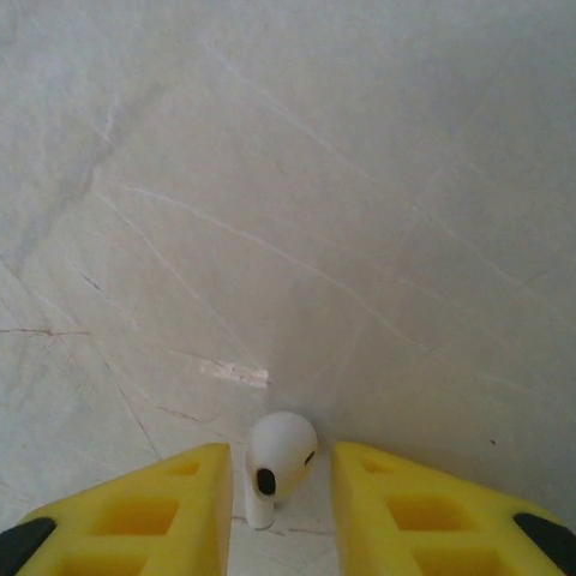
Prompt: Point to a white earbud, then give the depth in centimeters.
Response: (281,448), 9.0cm

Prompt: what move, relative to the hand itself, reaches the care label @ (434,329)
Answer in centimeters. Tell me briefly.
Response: I don't see the care label anywhere in the frame.

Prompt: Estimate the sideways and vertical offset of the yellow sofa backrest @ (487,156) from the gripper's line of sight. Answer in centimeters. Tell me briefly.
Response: I'd need a view that shows the yellow sofa backrest, and this one doesn't.

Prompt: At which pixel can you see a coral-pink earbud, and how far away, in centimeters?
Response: I don't see a coral-pink earbud.

